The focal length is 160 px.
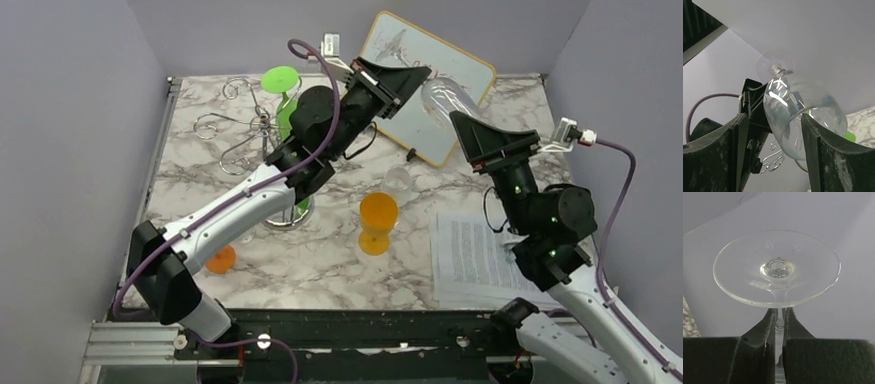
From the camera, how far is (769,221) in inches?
26.28

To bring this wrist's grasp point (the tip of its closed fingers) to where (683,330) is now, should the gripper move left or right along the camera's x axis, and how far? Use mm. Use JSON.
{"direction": "left", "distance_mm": 366}

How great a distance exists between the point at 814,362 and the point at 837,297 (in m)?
0.624

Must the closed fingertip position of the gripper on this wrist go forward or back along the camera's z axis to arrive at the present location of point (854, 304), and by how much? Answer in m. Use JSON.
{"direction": "forward", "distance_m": 0.451}

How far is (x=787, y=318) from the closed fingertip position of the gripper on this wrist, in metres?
0.037

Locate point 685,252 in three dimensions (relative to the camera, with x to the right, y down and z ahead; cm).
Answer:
(-42.7, -16.3, 74.7)

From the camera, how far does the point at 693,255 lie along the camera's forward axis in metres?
0.741

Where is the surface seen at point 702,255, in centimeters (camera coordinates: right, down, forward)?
(-34.6, -14.8, 73.3)

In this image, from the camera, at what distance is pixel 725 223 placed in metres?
0.710

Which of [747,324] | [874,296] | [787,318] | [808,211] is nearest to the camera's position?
[787,318]

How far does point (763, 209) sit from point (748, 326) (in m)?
0.504

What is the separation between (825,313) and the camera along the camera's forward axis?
62.4 cm

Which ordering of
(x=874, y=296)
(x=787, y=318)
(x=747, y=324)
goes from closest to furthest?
(x=787, y=318) → (x=874, y=296) → (x=747, y=324)

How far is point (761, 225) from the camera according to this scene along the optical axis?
2.220 ft

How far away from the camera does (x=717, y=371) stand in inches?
1.20

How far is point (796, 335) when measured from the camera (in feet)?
0.261

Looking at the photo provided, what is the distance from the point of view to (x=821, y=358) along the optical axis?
3.1cm

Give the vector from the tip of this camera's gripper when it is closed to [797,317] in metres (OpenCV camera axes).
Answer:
(0.076, 0.101, 0.497)

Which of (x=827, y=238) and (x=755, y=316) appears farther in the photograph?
(x=755, y=316)

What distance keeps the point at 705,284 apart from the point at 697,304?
0.312 ft

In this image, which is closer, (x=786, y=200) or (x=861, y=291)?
(x=861, y=291)

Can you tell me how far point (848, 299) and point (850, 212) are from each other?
34.3 centimetres

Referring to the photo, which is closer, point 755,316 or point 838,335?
point 838,335

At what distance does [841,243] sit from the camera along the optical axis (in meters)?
0.601

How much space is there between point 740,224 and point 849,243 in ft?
1.524

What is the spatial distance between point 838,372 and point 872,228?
69.2 centimetres

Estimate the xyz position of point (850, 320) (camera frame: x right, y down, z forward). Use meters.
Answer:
(0.287, 0.132, 0.605)
